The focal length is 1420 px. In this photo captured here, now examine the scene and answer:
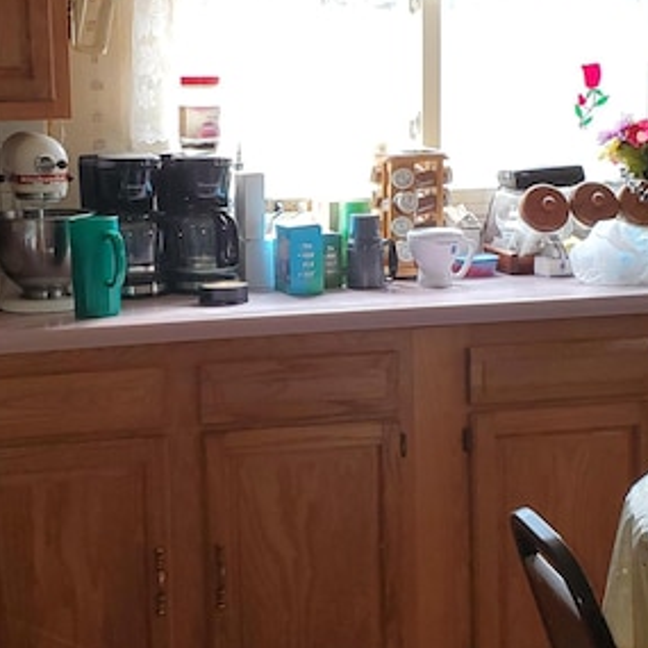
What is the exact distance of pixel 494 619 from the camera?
2.92 meters

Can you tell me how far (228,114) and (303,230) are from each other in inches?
20.5

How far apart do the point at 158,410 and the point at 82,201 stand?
586mm

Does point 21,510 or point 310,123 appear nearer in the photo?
point 21,510

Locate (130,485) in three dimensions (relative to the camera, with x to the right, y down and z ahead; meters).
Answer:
(-0.37, 0.31, 2.69)

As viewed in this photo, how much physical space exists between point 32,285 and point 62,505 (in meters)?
0.47

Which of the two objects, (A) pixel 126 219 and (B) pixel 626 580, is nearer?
(B) pixel 626 580

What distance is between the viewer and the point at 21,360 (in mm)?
2584

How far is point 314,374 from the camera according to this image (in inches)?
109

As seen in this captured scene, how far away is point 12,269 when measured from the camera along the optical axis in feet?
9.33

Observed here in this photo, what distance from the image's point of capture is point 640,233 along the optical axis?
10.2 feet

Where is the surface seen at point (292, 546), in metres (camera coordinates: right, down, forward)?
(-0.06, 0.44, 2.80)

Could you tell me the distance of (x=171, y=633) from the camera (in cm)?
275

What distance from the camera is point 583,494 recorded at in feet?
9.70

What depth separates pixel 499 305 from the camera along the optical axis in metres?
2.82

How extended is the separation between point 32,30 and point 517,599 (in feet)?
4.91

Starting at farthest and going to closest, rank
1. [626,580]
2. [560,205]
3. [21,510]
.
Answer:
[560,205]
[21,510]
[626,580]

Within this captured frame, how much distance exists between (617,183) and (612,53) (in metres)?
0.35

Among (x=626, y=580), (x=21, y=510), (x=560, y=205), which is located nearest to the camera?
(x=626, y=580)

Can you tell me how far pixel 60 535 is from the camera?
2.66m

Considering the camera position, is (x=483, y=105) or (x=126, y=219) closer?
(x=126, y=219)

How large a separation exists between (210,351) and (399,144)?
3.23 ft

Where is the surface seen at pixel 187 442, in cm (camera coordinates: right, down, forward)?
(-26, 23, 271)
